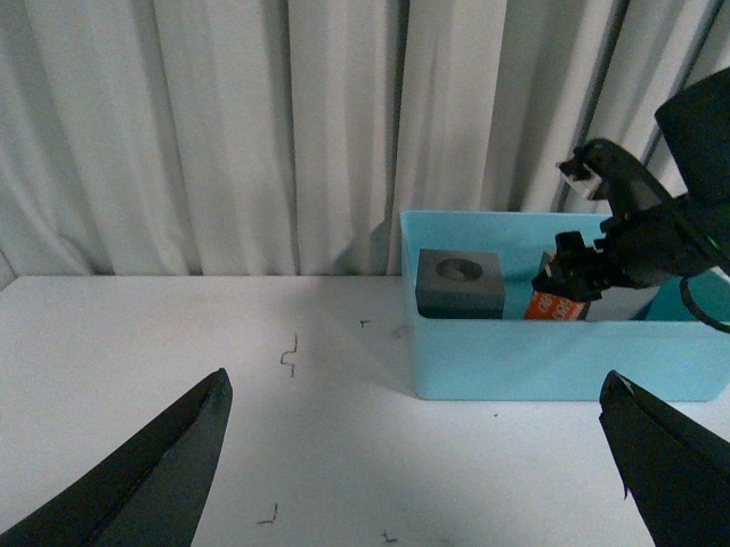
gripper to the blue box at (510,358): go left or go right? right
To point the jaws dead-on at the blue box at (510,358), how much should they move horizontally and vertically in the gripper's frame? right 12.0 centimeters, then down 19.2 centimeters
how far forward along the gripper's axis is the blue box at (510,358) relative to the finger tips 23.6 centimeters
